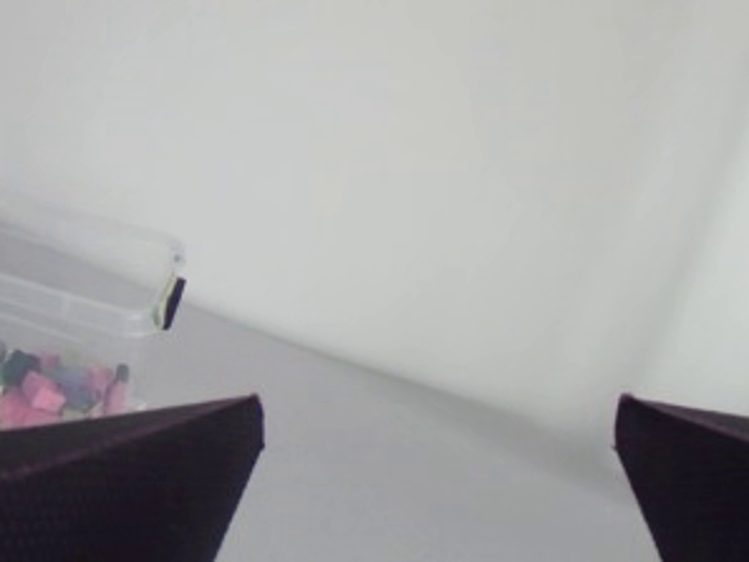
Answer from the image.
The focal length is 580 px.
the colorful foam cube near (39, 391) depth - 37.9 centimetres.
